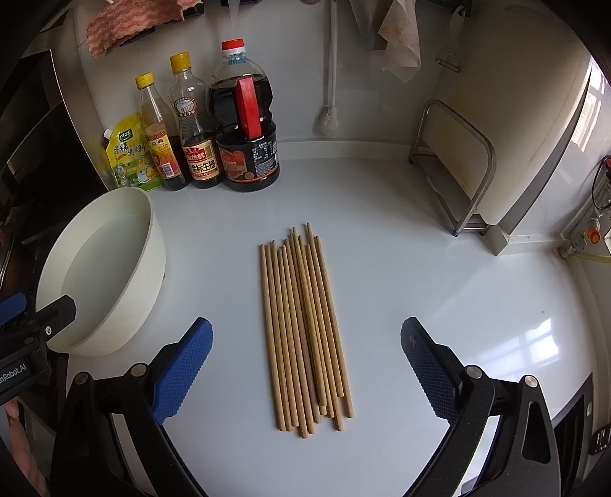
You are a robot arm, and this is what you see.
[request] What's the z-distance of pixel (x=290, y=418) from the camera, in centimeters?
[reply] It's about 20.2cm away.
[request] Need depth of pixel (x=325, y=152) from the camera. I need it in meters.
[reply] It's 0.440m away.
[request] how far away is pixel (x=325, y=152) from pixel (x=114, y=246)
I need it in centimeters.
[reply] 43.5cm or so.
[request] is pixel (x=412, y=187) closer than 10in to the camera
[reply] no
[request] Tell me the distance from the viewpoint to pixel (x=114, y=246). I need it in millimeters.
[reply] About 298mm from the camera.
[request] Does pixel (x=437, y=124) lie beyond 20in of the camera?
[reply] no
